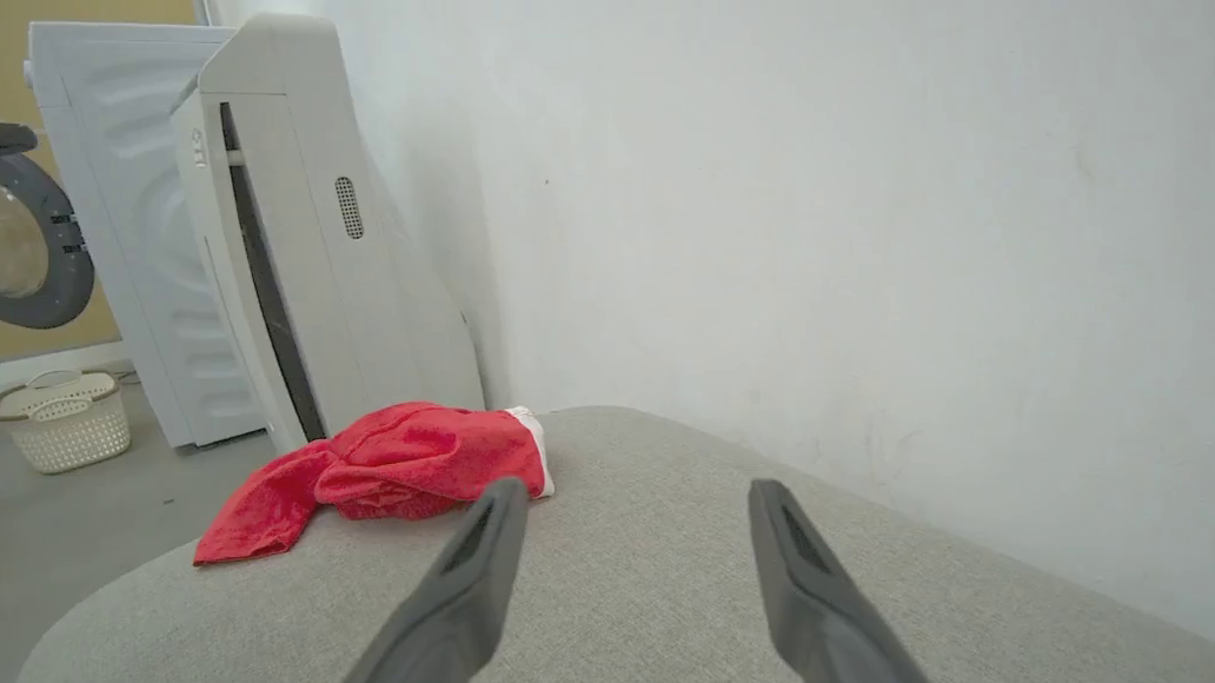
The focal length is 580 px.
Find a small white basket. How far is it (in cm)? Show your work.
Location: (62, 418)
Edge pixels: (48, 373), (76, 469)
Size in pixels = √((76 − 48)² + (469 − 373)²) = 100 px
Real size ≈ 22.6 cm
Depth = focal length × real size ÷ size in pixels = 580 × 22.6 ÷ 100 = 131.1 cm
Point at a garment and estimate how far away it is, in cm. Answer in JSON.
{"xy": [386, 470], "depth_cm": 37.1}
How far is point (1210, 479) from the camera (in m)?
0.369
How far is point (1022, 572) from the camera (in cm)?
34.2
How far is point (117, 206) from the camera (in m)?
1.191
